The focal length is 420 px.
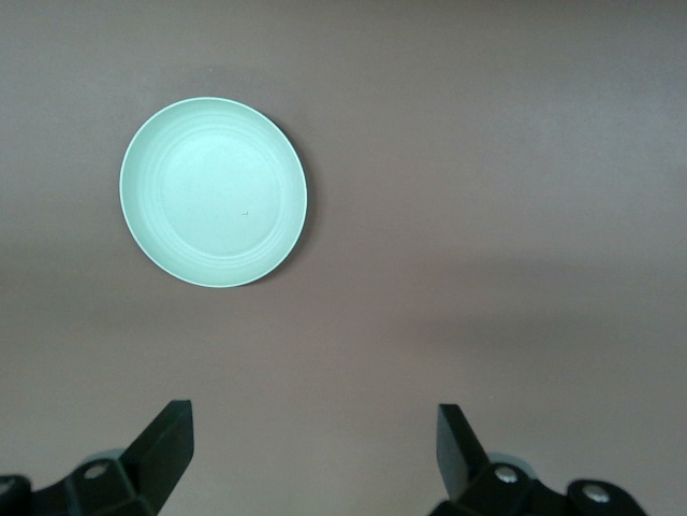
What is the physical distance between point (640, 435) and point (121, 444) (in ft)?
2.41

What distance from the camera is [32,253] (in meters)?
0.54

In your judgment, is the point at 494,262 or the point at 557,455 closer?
the point at 494,262

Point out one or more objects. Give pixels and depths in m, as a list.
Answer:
- green plate [213, 192]: 0.515 m

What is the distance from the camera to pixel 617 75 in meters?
0.48

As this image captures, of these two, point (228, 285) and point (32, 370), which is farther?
point (32, 370)

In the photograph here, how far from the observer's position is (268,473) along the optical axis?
601mm

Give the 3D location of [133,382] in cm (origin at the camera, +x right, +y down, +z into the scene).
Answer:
(-29.8, 17.1, 57.7)

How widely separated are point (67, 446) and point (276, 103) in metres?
0.57

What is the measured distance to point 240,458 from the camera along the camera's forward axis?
0.60m

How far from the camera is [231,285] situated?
0.52 metres

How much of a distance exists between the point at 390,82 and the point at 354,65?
0.150 ft

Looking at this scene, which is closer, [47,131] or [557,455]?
[47,131]

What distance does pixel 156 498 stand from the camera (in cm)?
12.1

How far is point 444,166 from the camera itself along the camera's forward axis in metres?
0.50

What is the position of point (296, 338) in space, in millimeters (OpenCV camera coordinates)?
(-66, 105, 555)

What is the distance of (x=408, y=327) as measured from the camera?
547 millimetres

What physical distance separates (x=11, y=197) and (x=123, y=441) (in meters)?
0.37
